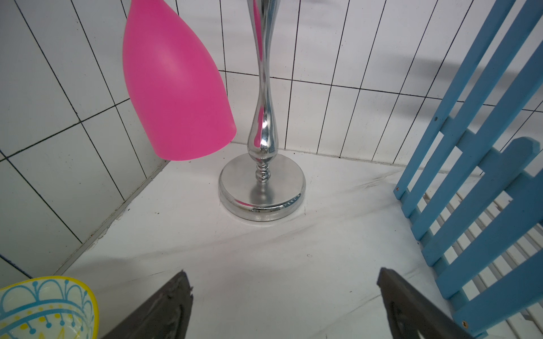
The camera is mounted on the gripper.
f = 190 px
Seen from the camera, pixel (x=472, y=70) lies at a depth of two hundred eighteen millimetres.
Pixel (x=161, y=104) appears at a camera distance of one hundred forty-eight millimetres.
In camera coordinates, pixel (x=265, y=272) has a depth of two hundred twenty-one millimetres.
